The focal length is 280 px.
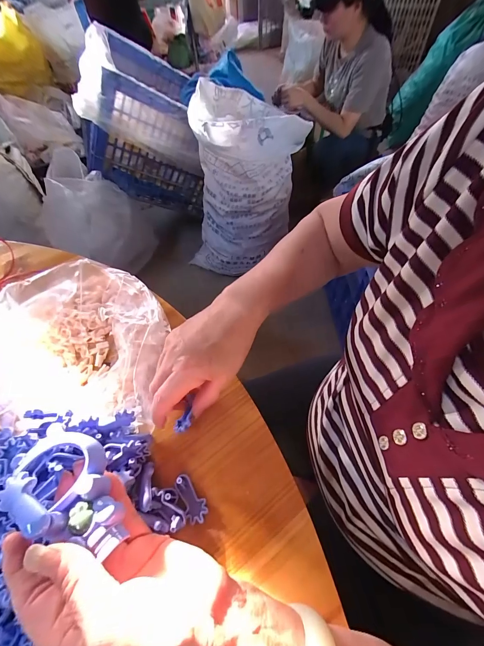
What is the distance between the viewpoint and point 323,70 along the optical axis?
1250 mm

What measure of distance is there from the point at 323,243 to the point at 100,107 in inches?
46.17

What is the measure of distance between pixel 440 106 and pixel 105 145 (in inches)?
68.74

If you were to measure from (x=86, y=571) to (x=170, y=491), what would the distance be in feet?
0.331

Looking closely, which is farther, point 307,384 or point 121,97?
point 121,97

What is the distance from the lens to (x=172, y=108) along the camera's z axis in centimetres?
104.9

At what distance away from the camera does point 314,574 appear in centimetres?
21.7

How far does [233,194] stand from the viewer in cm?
102.1

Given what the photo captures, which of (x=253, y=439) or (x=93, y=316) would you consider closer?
(x=253, y=439)

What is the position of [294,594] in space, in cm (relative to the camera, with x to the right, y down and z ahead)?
(3.9, 20.4, 21.3)

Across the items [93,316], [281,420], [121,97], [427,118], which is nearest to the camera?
[93,316]

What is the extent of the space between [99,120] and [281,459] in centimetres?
133.5

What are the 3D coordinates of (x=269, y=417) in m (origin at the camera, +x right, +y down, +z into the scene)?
(0.053, 0.181, 0.544)

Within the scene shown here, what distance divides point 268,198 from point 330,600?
1.045 m

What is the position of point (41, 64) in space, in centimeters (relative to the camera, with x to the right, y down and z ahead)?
(-121.0, -155.5, 170.4)

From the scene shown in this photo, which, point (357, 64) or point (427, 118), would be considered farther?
point (427, 118)

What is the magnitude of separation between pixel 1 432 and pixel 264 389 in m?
0.403

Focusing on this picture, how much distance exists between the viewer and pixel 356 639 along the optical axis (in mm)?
179

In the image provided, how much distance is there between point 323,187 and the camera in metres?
1.476

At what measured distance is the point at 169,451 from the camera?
0.273 meters

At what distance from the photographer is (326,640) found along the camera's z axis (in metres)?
0.160

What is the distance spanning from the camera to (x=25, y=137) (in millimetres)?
1385

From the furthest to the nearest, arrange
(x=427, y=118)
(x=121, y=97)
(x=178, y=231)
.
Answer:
(x=427, y=118)
(x=178, y=231)
(x=121, y=97)
